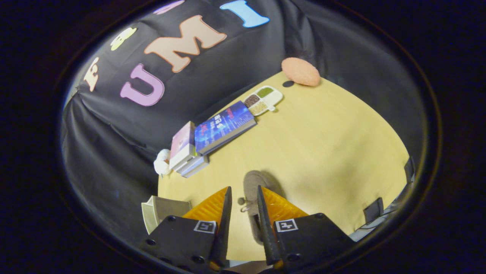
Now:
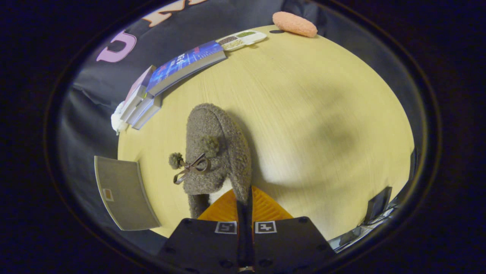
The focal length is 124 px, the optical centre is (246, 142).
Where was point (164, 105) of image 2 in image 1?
[211, 162]
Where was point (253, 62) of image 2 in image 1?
[278, 129]
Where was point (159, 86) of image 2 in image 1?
[207, 148]
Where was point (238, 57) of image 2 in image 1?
[265, 121]
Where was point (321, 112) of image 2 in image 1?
[326, 165]
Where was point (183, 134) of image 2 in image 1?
[235, 186]
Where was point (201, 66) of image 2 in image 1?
[238, 132]
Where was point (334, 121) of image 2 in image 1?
[335, 170]
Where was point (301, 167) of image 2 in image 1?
[315, 202]
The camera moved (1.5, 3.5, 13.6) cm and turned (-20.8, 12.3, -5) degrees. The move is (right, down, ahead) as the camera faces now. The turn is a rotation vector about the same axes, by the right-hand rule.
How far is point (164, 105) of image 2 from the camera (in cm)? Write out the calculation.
In image 1: (211, 162)
Lens distortion: too large to triangulate
Depth ≈ 31.7 cm
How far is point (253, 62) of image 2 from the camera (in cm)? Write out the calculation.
In image 1: (278, 129)
Lens distortion: too large to triangulate
Depth ≈ 24.5 cm
